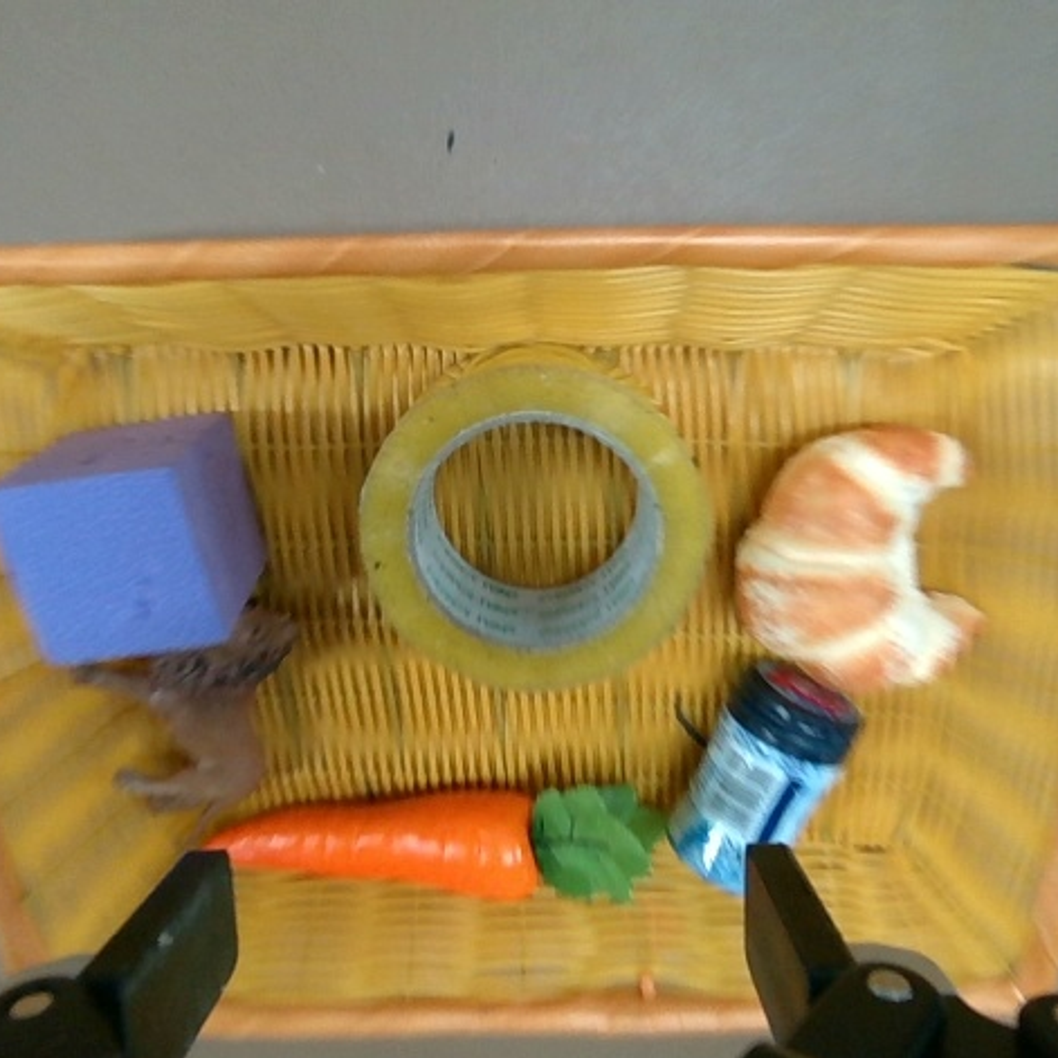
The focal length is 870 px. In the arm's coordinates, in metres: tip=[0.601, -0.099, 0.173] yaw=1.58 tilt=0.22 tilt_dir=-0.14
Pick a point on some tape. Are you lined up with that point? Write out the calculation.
Tape: at (506, 634)
Where the gripper would land: (529, 546)
Gap right in the image: about -0.006 m
Gap up in the image: about -0.017 m
Image right, in the arm's axes = (cos(yaw), sin(yaw)) = (cos(1.58), sin(1.58)) = (-0.009, 1.000)
Image up, in the arm's axes = (-sin(yaw), cos(yaw)) = (-1.000, -0.009)
Move = gap right * image right + gap up * image up = -0.006 * (-0.009, 1.000) + (-0.017) * (-1.000, -0.009) = (0.017, -0.006) m
Goal = tip + move = (0.601, -0.099) + (0.017, -0.006) = (0.618, -0.105) m
Length of the move = sqrt(0.017^2 + (-0.006)^2) = 0.018 m
Lined up (within 0.02 m)? 0.018 < 0.02, so yes
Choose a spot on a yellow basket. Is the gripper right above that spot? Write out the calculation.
Yellow basket: at (1025, 342)
Where the gripper would land: (529, 546)
Gap right in the image: about 0.161 m
Gap up in the image: about 0.079 m
Image right, in the arm's axes = (cos(yaw), sin(yaw)) = (cos(1.58), sin(1.58)) = (-0.009, 1.000)
Image up, in the arm's axes = (-sin(yaw), cos(yaw)) = (-1.000, -0.009)
Move = gap right * image right + gap up * image up = 0.161 * (-0.009, 1.000) + 0.079 * (-1.000, -0.009) = (-0.080, 0.160) m
Goal = tip + move = (0.601, -0.099) + (-0.080, 0.160) = (0.521, 0.061) m
Length of the move = sqrt((-0.080)^2 + 0.160^2) = 0.179 m
Lined up (within 0.02 m)? 0.179 >= 0.02, so no
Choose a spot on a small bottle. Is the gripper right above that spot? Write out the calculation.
Small bottle: at (785, 731)
Where the gripper would land: (529, 546)
Gap right in the image: about 0.092 m
Gap up in the image: about -0.057 m
Image right, in the arm's axes = (cos(yaw), sin(yaw)) = (cos(1.58), sin(1.58)) = (-0.009, 1.000)
Image up, in the arm's axes = (-sin(yaw), cos(yaw)) = (-1.000, -0.009)
Move = gap right * image right + gap up * image up = 0.092 * (-0.009, 1.000) + (-0.057) * (-1.000, -0.009) = (0.056, 0.093) m
Goal = tip + move = (0.601, -0.099) + (0.056, 0.093) = (0.657, -0.006) m
Length of the move = sqrt(0.056^2 + 0.093^2) = 0.109 m
Lined up (within 0.02 m)? 0.109 >= 0.02, so no
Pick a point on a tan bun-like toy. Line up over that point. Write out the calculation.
Tan bun-like toy: at (830, 596)
Where the gripper would land: (529, 546)
Gap right in the image: about 0.101 m
Gap up in the image: about -0.001 m
Image right, in the arm's axes = (cos(yaw), sin(yaw)) = (cos(1.58), sin(1.58)) = (-0.009, 1.000)
Image up, in the arm's axes = (-sin(yaw), cos(yaw)) = (-1.000, -0.009)
Move = gap right * image right + gap up * image up = 0.101 * (-0.009, 1.000) + (-0.001) * (-1.000, -0.009) = (0.000, 0.101) m
Goal = tip + move = (0.601, -0.099) + (0.000, 0.101) = (0.601, 0.002) m
Length of the move = sqrt(0.000^2 + 0.101^2) = 0.101 m
Lined up before the move (within 0.02 m)? 0.101 >= 0.02, so no
